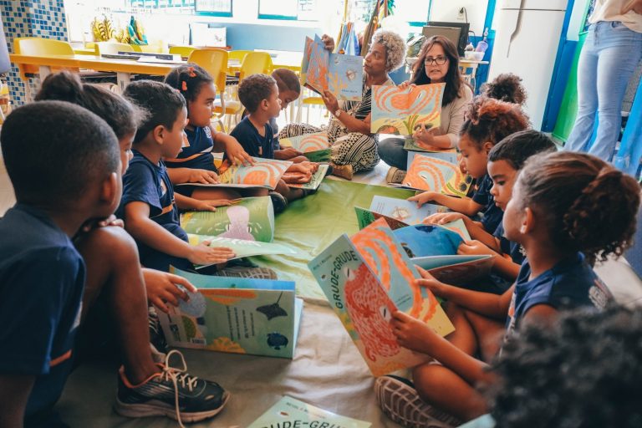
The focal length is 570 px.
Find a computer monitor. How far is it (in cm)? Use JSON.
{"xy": [461, 33], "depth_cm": 486.6}
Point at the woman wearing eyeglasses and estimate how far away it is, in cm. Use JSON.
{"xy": [452, 104], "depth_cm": 276.9}
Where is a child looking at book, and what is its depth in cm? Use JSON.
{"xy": [157, 185], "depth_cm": 164.6}
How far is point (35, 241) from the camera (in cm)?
106.7
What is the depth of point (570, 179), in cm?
120.5
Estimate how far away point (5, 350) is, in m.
1.028
